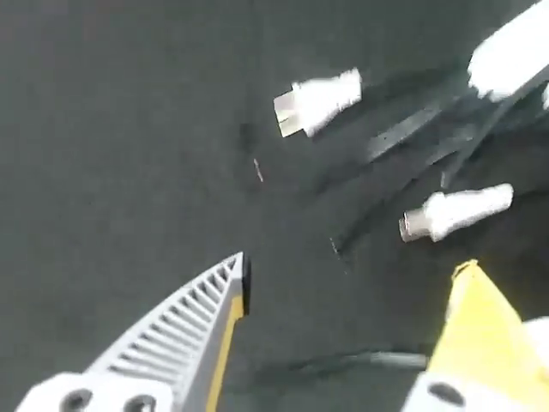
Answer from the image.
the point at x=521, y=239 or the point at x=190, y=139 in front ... The point at x=521, y=239.
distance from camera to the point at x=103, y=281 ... 29.5 cm.
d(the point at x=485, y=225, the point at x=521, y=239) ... 1.8 cm.
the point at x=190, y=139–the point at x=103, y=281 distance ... 12.9 cm.
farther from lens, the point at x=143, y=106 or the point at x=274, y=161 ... The point at x=143, y=106.
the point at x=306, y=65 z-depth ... 28.9 cm.
